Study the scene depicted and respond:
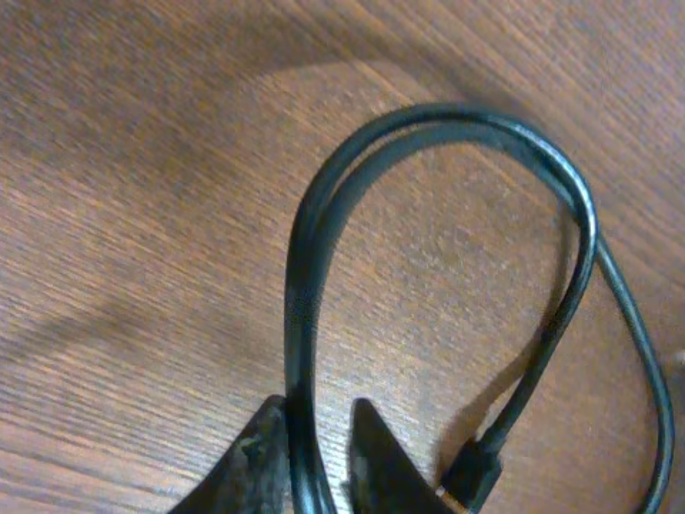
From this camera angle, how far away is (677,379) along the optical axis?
0.207 metres

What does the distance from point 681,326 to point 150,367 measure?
21.6 cm

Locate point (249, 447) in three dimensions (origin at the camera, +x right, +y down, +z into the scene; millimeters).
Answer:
(-14, 29, 70)

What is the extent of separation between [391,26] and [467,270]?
8.6 centimetres

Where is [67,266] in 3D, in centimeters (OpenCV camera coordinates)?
(-7.8, 0.3, 12.9)

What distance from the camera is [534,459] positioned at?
7.40 inches

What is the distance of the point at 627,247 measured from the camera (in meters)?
0.189

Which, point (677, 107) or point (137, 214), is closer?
point (137, 214)

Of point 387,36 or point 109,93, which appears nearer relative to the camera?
point 109,93

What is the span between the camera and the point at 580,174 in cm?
17.2

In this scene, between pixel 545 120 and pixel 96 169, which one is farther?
pixel 545 120

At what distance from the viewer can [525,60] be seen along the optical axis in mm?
165

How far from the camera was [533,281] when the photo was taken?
0.582 ft

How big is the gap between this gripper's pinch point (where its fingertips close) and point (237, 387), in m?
0.061

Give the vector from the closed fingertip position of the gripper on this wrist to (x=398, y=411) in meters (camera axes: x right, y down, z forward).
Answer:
(0.024, 0.021, 0.071)

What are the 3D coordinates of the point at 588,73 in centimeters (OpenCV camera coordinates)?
(9.1, -6.8, 17.4)

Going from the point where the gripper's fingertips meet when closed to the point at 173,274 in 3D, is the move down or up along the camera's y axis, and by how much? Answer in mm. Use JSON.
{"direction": "up", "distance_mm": 29}

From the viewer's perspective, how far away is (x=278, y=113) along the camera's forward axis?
142 millimetres

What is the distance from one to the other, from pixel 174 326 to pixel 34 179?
0.056m

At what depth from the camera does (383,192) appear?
15.5 centimetres

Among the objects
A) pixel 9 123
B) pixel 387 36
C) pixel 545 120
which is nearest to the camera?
pixel 9 123

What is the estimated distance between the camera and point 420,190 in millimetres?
159

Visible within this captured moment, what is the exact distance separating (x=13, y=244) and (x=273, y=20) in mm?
98

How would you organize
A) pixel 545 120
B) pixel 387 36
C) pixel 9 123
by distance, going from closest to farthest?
pixel 9 123
pixel 387 36
pixel 545 120

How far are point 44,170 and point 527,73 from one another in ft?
0.522

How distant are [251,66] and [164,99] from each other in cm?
2.7

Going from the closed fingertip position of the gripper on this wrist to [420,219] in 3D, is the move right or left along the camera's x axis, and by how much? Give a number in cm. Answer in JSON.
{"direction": "right", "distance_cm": 3.0}
